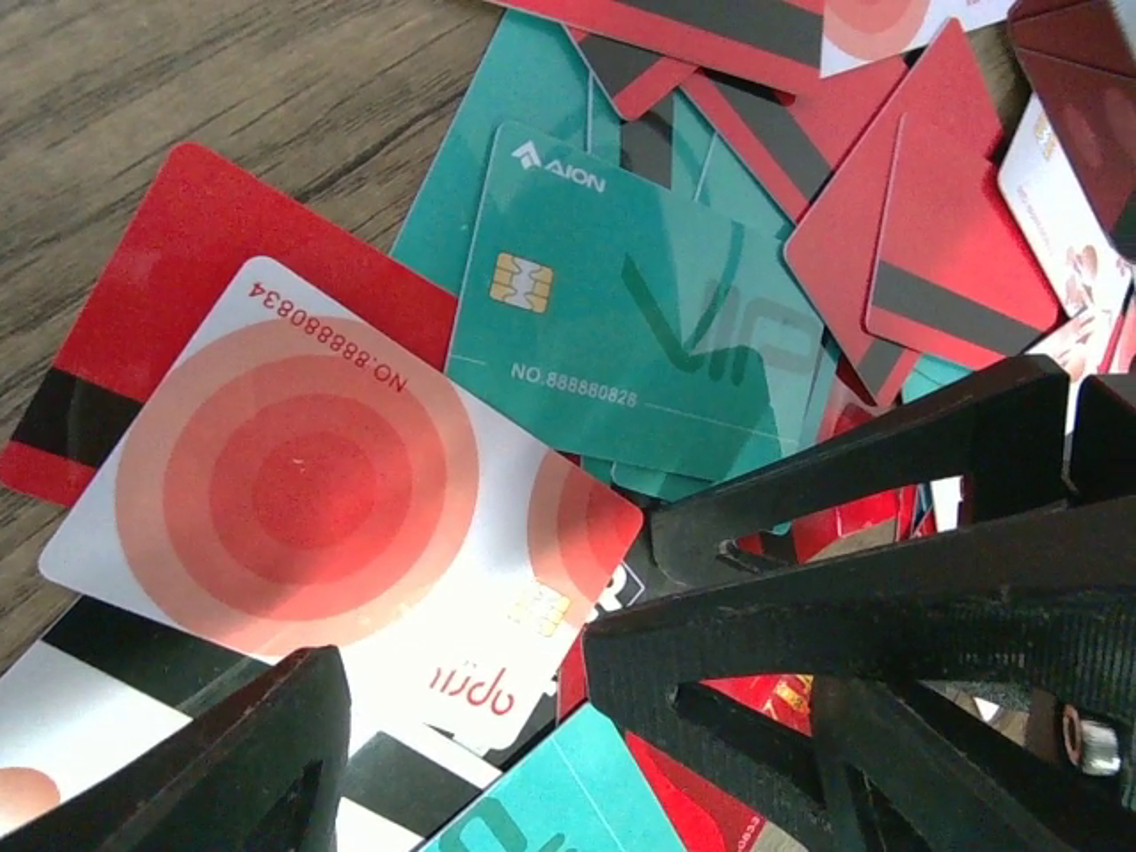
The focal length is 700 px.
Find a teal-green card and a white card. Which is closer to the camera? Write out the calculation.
Teal-green card: pixel (636, 327), depth ≈ 13.6 cm
White card: pixel (306, 489), depth ≈ 11.0 cm
Compare the depths: 11.0 < 13.6
Closer to the camera: white card
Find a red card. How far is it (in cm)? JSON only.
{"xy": [206, 217], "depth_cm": 10.0}
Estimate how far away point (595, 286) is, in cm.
13.0
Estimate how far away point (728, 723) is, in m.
0.10
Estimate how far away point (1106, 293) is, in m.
0.22
